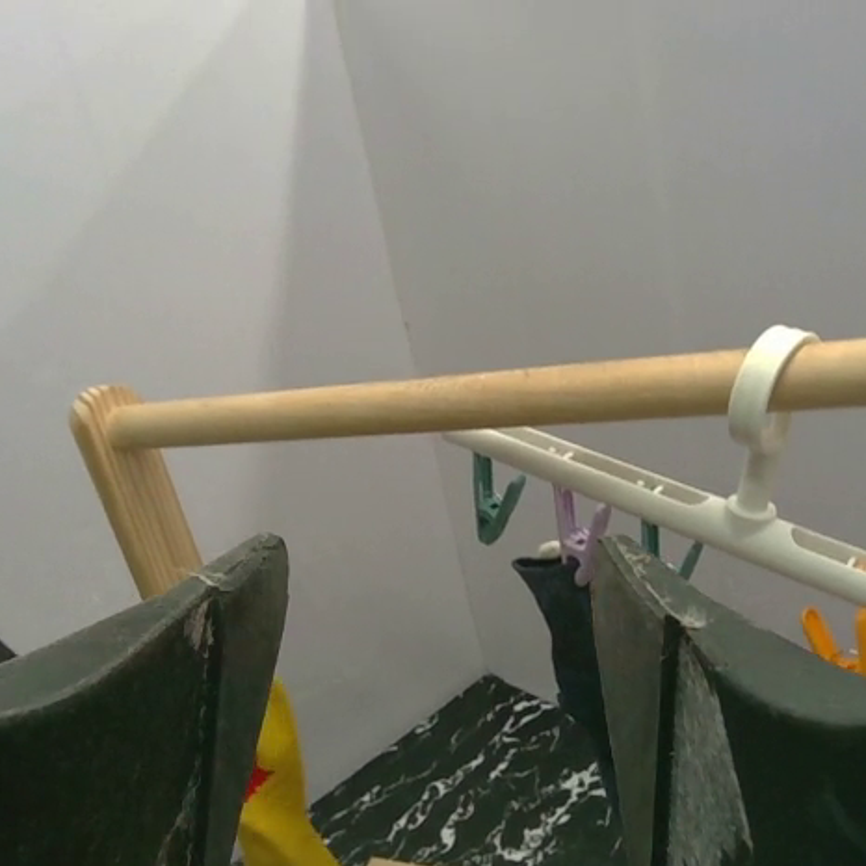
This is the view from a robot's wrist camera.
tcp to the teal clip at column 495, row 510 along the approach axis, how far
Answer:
200 millimetres.
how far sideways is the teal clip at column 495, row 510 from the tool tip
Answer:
21 millimetres to the right.
